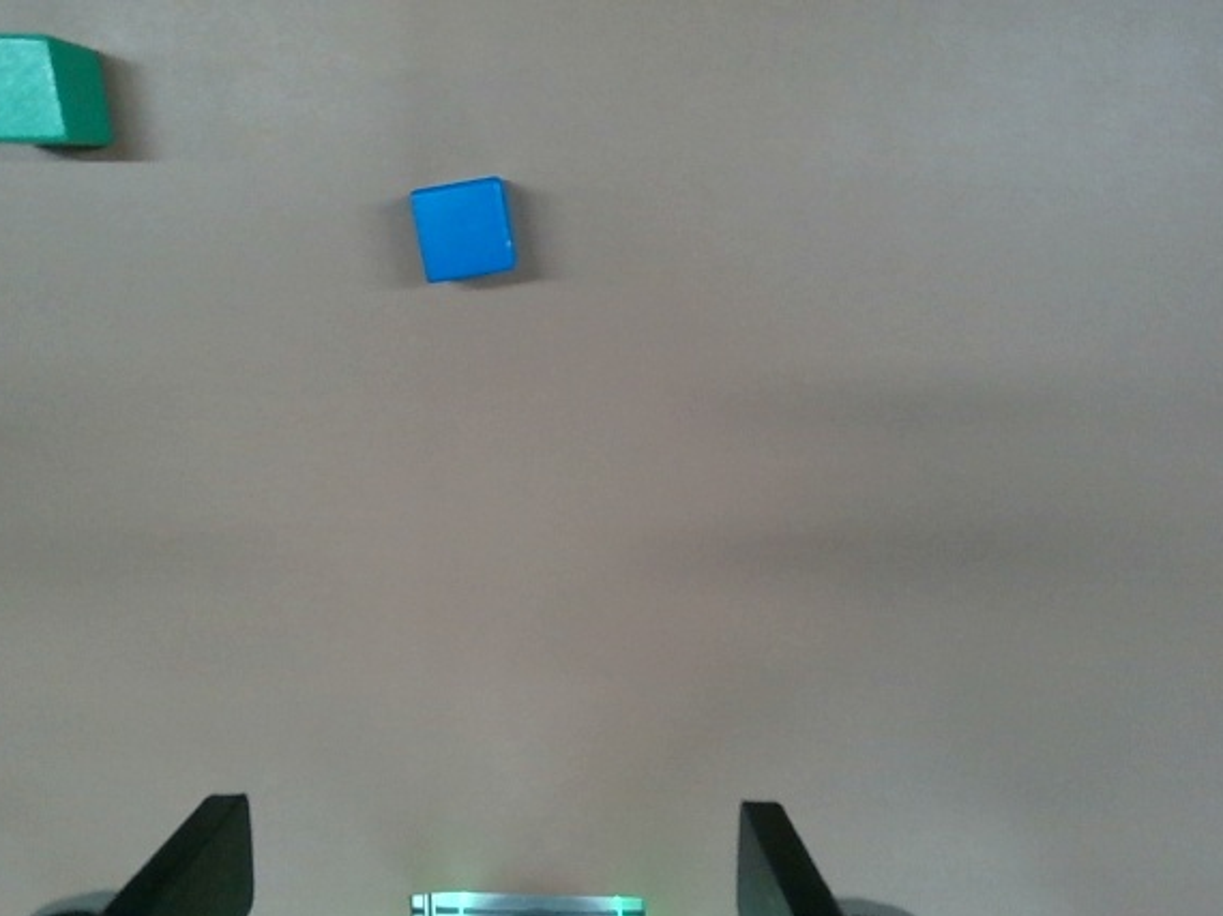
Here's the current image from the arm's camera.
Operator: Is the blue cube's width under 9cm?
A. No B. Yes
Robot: B. Yes
